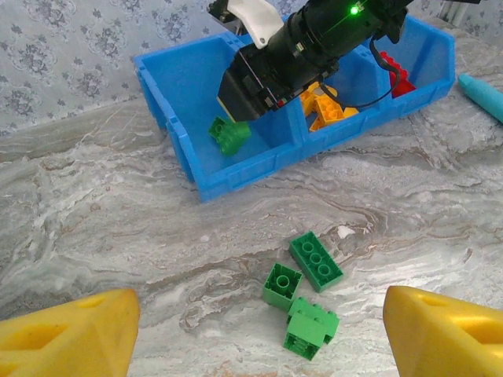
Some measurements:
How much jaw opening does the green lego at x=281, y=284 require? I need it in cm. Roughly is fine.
around 3 centimeters
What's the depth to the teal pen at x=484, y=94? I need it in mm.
around 529 millimeters
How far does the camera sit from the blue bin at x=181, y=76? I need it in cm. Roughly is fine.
around 50 centimeters
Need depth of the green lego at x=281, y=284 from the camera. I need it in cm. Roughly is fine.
around 33 centimeters
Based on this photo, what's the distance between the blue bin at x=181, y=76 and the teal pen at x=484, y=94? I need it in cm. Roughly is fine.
around 52 centimeters
